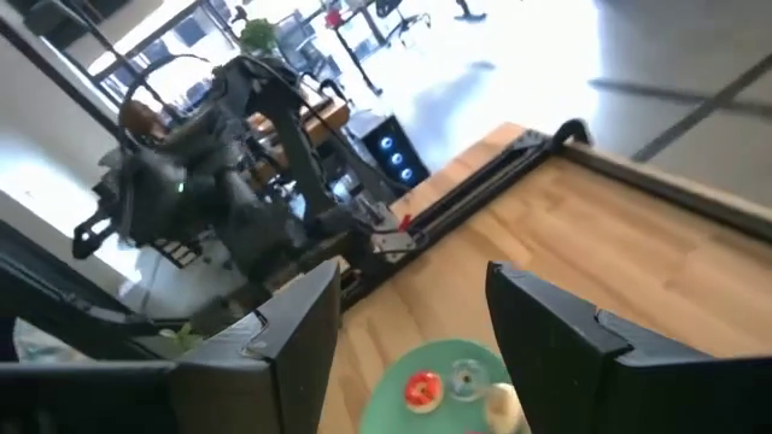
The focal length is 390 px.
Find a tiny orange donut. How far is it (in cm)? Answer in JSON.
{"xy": [425, 389], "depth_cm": 46.1}
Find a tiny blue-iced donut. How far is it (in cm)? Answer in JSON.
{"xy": [471, 381], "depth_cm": 43.8}
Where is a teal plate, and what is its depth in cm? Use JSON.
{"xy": [392, 414], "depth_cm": 47.5}
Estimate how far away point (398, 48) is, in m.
4.609
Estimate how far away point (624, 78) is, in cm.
218.4
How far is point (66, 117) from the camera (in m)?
3.225
